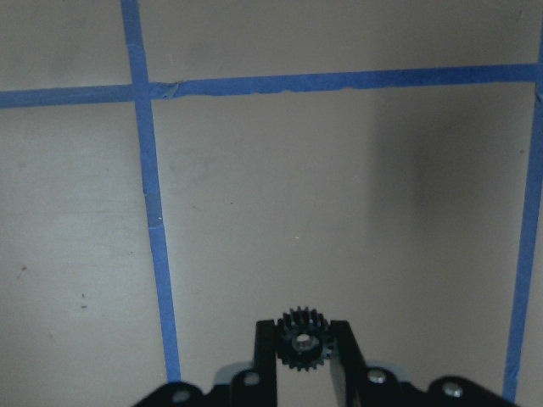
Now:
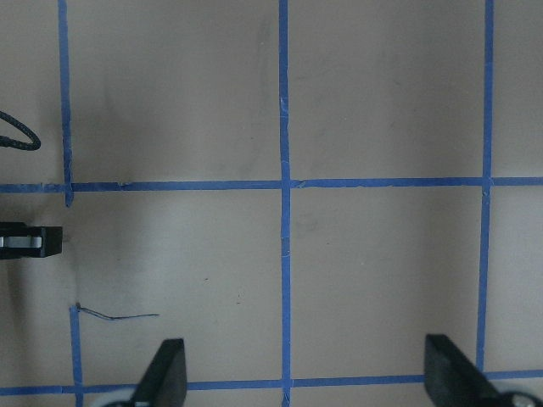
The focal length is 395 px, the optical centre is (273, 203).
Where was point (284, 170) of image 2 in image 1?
[136, 63]
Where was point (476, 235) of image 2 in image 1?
[518, 181]
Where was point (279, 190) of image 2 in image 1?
[130, 104]
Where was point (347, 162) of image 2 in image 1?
[258, 42]
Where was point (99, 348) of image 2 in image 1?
out of view
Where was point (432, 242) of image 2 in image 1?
[430, 195]
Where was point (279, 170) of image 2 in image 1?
[126, 65]
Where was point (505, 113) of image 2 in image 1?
out of view
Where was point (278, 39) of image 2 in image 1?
out of view
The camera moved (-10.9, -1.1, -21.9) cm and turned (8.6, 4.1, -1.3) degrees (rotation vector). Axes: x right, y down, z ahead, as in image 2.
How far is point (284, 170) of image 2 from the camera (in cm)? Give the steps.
Match in image 1: (136, 63)
Lens distortion: small
Corrected for the turn = (136, 63) rotated by (-8.6, -4.1, 1.3) degrees = (112, 121)
Disparity in x = 112 − 284 = -172 px
Pixels from centre = 112 − 273 = -161 px
Depth = (focal length × move right − pixels from centre × move ahead) / disparity = (395 × (-10.9) − (-161) × (-21.9)) / (-172) = (-4305.5 − 3525.9) / (-172) = -7831.4 / (-172) = 45.5 cm
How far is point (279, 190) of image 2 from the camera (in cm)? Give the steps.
Match in image 1: (130, 104)
Lens distortion: small
Corrected for the turn = (130, 104) rotated by (-8.6, -4.1, 1.3) degrees = (103, 160)
Disparity in x = 103 − 279 = -176 px
Pixels from centre = 103 − 273 = -170 px
Depth = (focal length × move right − pixels from centre × move ahead) / disparity = (395 × (-10.9) − (-170) × (-21.9)) / (-176) = (-4305.5 − 3723) / (-176) = -8028.5 / (-176) = 45.6 cm
